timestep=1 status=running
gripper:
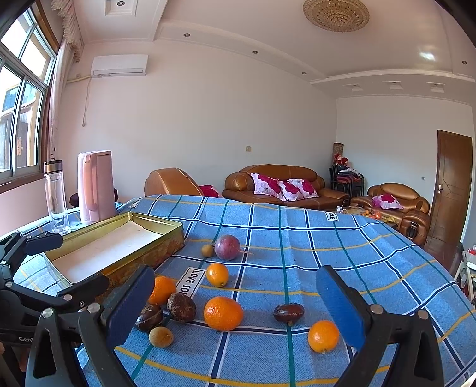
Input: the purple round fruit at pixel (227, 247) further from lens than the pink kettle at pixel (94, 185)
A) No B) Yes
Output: A
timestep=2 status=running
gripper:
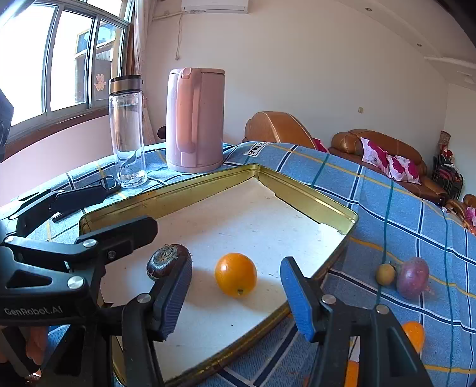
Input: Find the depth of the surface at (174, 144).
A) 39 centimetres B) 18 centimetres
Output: A
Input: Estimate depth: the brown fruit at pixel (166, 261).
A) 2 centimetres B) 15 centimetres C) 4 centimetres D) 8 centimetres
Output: B
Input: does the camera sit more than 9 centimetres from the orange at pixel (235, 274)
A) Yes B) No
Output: A
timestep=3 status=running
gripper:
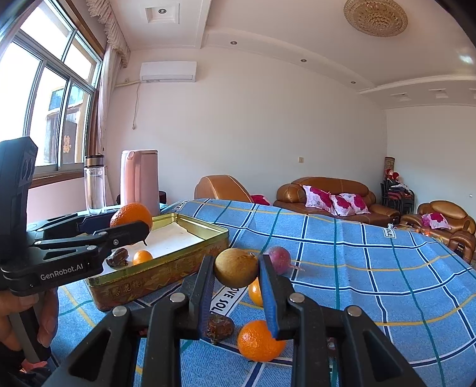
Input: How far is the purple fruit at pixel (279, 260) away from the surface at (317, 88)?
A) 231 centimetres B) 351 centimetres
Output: B
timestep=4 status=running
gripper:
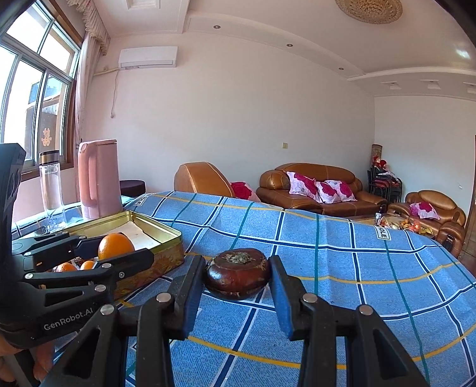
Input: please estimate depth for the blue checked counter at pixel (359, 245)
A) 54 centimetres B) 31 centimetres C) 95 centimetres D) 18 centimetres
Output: B
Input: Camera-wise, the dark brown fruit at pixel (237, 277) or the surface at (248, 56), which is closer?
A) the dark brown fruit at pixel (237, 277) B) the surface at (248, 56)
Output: A
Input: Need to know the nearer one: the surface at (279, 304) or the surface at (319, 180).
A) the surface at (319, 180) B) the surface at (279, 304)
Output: B
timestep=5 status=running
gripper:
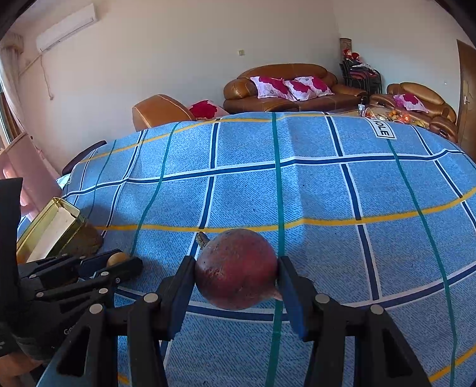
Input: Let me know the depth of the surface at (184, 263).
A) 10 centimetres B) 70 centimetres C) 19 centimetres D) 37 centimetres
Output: A
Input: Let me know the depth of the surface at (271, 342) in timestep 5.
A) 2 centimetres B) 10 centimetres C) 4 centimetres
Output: B
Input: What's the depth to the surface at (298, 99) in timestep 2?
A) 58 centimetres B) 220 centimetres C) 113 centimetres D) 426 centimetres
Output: B
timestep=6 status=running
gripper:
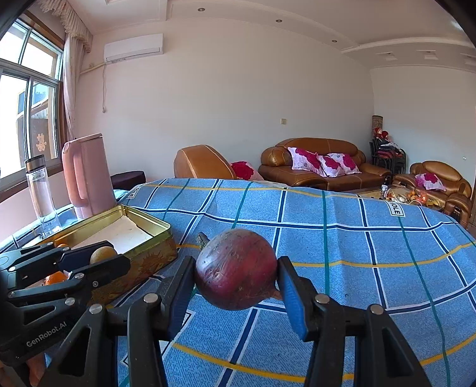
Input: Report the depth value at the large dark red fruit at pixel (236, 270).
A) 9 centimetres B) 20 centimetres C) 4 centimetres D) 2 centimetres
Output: A
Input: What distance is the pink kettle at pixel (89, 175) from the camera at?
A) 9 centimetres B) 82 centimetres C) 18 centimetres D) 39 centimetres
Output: D
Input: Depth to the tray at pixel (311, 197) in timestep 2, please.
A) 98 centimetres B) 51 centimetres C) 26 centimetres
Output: C
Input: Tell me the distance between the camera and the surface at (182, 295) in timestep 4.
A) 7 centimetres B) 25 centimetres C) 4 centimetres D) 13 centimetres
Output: A
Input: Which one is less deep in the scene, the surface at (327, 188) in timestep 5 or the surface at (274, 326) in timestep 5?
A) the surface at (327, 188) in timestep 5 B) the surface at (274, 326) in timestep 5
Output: B
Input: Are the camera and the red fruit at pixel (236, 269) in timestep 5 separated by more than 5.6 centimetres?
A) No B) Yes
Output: B
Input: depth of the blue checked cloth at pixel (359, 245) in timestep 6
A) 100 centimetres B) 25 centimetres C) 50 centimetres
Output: B
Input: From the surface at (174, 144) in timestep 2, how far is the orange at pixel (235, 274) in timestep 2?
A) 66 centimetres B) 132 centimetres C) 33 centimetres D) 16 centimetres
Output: C
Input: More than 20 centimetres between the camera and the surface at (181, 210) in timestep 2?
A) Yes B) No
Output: A
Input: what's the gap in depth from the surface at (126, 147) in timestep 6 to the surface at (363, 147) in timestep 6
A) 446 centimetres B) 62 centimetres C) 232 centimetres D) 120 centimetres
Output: D
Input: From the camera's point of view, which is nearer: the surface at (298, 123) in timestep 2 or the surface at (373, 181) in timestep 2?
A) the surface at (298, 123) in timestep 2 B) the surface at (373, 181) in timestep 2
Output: B
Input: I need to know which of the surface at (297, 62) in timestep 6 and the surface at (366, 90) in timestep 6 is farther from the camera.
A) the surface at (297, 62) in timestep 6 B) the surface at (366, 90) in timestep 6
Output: B
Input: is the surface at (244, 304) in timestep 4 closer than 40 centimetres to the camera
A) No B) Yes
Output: B
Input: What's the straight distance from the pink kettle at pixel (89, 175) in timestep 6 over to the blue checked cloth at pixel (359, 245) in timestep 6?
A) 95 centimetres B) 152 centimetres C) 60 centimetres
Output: C
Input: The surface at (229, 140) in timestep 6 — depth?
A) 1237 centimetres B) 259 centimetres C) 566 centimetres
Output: B
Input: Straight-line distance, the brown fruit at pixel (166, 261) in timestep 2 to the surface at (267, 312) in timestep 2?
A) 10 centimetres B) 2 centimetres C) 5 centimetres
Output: A
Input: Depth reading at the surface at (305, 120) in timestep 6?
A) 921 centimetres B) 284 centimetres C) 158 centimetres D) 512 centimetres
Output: B
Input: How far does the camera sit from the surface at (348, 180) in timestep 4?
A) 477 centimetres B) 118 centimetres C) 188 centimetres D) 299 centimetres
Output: D
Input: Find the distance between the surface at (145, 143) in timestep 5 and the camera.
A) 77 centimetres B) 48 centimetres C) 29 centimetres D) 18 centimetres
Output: C
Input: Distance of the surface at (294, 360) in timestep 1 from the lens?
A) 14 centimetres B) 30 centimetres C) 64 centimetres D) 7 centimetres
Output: A
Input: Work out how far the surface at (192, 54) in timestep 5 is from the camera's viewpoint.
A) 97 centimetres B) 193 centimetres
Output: B
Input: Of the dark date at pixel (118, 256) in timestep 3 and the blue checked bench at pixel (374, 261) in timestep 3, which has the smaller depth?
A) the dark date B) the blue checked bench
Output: A
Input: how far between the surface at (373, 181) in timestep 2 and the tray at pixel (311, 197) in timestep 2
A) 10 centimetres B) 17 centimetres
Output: B
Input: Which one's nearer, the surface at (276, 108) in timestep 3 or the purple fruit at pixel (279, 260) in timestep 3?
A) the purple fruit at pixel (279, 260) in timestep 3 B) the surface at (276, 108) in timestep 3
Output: A
